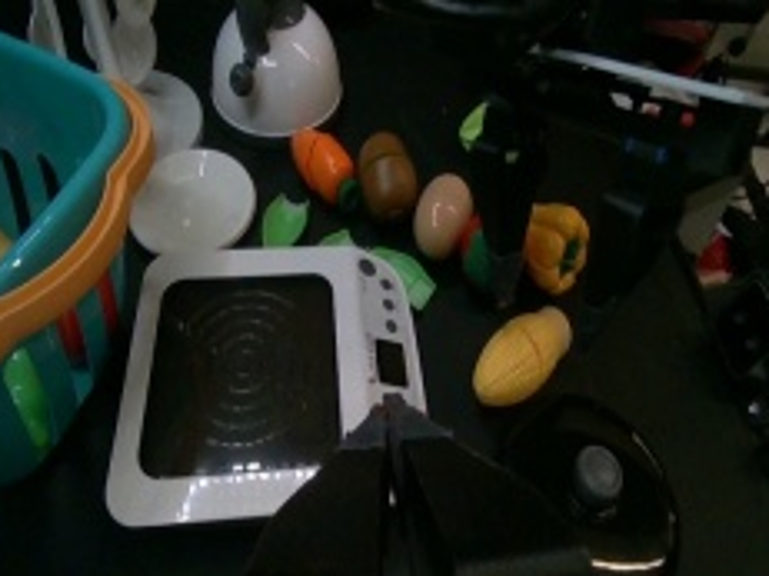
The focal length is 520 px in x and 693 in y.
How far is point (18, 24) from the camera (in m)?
0.532
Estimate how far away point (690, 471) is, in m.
0.333
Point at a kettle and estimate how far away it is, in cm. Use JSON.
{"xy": [277, 48], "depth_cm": 43.5}
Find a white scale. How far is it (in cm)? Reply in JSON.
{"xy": [267, 364], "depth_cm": 31.6}
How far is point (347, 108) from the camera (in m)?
0.500
